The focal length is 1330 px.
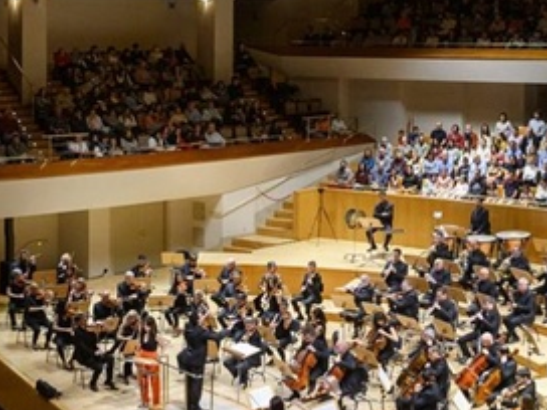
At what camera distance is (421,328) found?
50.8ft

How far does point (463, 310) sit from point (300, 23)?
10785mm

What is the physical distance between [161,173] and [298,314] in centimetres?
441

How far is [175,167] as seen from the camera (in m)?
21.1

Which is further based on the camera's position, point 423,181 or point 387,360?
point 423,181

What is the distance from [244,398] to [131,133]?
24.4 ft

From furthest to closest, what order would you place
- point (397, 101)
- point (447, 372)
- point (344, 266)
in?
1. point (397, 101)
2. point (344, 266)
3. point (447, 372)

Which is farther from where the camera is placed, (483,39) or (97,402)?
(483,39)

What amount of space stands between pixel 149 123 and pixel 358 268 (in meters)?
4.39

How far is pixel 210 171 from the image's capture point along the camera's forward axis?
21.6 m

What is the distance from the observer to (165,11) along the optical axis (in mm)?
25959

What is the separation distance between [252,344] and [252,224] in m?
9.25

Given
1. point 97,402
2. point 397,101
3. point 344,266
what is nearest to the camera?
point 97,402

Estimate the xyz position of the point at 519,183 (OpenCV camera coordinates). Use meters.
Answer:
(3.81, -0.33, 20.46)

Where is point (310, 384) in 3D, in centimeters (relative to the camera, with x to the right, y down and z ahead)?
(38, 185, 1374)

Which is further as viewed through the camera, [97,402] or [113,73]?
[113,73]

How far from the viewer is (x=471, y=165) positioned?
21.6m

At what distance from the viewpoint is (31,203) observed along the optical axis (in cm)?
1931

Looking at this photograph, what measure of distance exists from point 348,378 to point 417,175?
30.7 ft

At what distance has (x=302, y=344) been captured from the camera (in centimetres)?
1402

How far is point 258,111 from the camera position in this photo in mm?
23743

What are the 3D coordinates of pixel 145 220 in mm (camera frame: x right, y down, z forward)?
(-2264, 265, 23617)

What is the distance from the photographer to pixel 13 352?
56.7ft
